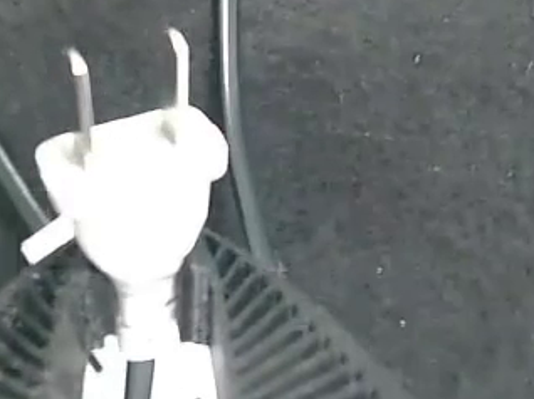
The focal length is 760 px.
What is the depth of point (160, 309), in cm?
11.9
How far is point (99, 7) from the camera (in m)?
0.168
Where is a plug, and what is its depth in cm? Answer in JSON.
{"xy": [128, 181], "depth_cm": 11.0}
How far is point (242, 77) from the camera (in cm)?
17.4
